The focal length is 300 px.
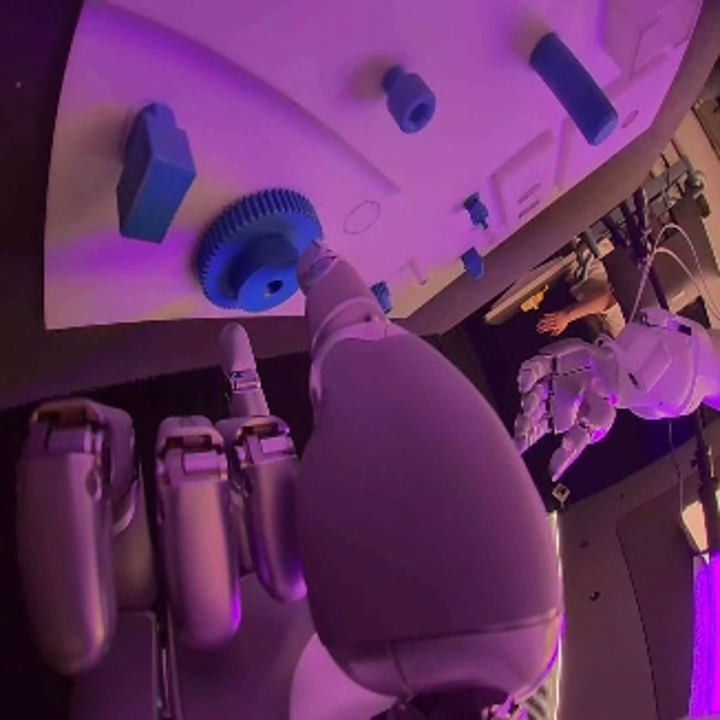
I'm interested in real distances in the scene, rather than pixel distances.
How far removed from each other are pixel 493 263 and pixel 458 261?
5.21 inches

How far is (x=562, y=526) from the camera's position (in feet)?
6.716

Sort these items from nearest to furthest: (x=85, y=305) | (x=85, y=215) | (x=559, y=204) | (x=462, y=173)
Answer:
(x=85, y=215) < (x=85, y=305) < (x=462, y=173) < (x=559, y=204)

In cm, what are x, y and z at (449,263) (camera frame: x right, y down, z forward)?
(9.7, -8.3, 31.2)

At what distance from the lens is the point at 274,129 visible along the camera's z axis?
87 millimetres

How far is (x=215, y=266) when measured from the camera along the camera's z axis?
0.109 m

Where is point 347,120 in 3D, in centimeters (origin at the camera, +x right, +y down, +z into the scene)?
(-0.2, -6.2, 8.6)

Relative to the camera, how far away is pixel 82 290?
0.086 metres

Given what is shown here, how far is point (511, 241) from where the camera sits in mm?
360

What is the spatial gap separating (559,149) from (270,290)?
236 millimetres

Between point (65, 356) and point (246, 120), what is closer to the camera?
point (246, 120)

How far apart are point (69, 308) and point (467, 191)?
0.236 metres

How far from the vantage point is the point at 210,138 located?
7.6 centimetres

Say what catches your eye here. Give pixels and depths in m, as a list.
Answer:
- short blue peg (407, 98): 0.073 m

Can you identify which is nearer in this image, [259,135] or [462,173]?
[259,135]

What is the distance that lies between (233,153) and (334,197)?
0.190 feet

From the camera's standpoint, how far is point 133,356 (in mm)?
150

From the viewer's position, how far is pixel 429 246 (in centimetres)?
24.4
